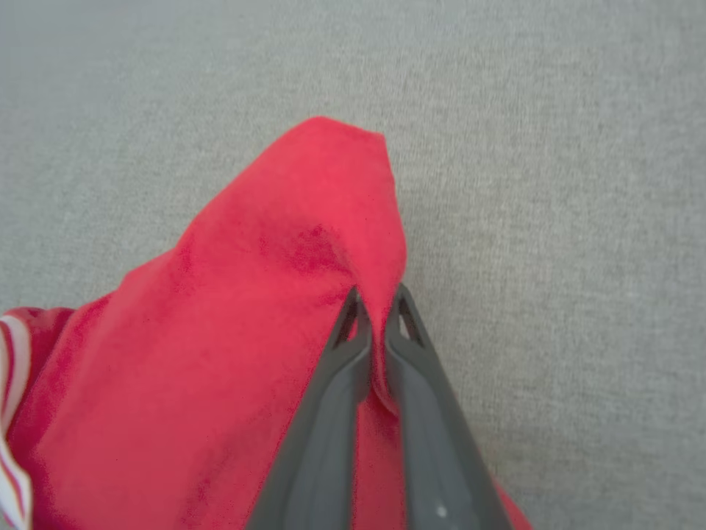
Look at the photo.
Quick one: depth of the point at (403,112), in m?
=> The point at (403,112) sits about 0.192 meters away.
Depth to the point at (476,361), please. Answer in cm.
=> It's about 14.8 centimeters away.
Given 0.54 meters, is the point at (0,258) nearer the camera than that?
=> Yes.
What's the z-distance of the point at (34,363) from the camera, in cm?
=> Estimated at 15.8 centimeters.
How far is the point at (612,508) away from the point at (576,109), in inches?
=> Straight line: 6.6 inches.
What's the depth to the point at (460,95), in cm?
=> I'd estimate 18.7 centimeters.
